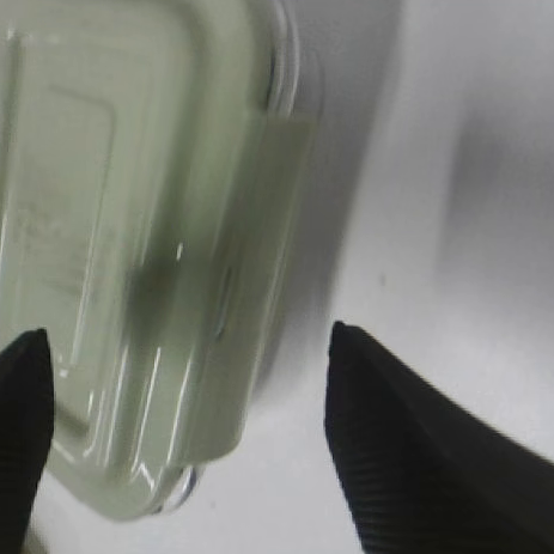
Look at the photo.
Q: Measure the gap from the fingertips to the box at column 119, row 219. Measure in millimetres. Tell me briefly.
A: Close to 49 mm.
